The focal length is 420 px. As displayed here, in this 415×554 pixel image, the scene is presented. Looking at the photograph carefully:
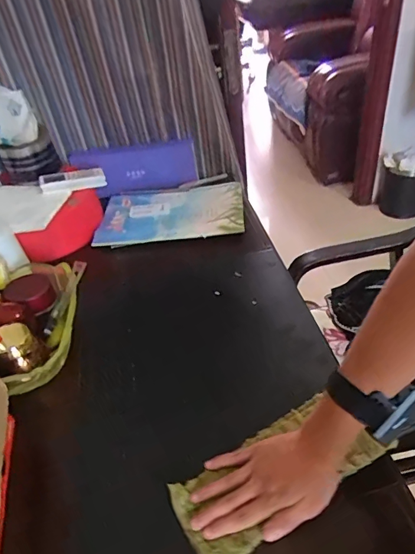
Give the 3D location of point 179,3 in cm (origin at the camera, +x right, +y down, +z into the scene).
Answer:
(-4.6, -50.7, 92.9)

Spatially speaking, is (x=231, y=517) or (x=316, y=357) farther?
(x=316, y=357)

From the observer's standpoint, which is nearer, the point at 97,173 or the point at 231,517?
the point at 231,517

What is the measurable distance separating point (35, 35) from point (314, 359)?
0.782 meters

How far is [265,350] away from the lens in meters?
0.720

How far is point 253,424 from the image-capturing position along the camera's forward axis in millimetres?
673

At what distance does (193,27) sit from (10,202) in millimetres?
521

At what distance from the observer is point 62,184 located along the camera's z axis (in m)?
0.886

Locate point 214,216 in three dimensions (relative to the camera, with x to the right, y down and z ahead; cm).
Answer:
(1.8, -11.2, 88.2)

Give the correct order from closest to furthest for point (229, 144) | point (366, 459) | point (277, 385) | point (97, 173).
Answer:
point (366, 459), point (277, 385), point (97, 173), point (229, 144)

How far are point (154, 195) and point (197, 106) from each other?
8.85 inches

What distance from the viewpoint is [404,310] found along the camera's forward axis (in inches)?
13.82

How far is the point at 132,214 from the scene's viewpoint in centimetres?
93.4

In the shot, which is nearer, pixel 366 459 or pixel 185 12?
pixel 366 459

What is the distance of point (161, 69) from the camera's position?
92.1 centimetres

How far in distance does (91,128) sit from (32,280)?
2.211ft

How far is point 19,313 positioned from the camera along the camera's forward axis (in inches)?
25.03

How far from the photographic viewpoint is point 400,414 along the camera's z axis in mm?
405

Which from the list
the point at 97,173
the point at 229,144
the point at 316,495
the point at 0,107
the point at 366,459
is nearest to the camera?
the point at 316,495

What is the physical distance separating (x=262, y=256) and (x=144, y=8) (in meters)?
0.533

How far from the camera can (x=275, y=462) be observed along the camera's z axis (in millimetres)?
415

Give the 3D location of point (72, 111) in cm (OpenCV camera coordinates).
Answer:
(-32.0, -38.3, 115.9)

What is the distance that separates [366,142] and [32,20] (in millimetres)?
1810
